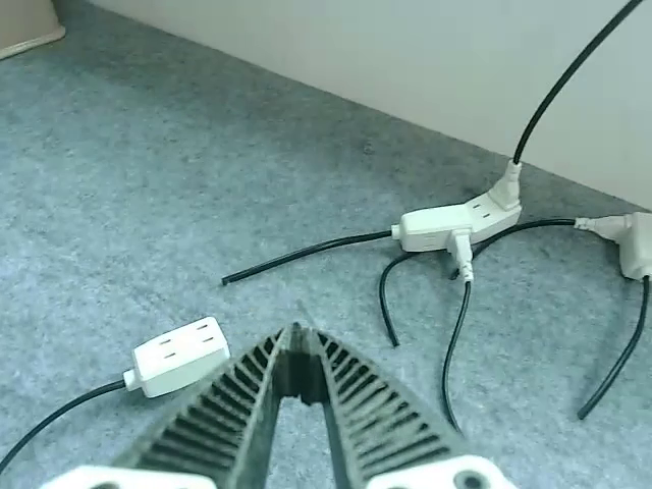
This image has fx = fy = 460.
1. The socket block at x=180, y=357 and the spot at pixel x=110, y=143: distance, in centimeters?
approx. 23.4 cm
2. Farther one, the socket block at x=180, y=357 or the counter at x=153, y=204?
the counter
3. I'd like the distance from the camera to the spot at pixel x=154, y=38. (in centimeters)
approx. 52.0 cm
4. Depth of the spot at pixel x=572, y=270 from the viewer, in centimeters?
approx. 34.3 cm
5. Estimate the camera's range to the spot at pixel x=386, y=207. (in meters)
approx. 0.371 m
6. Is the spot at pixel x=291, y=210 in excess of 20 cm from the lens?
yes
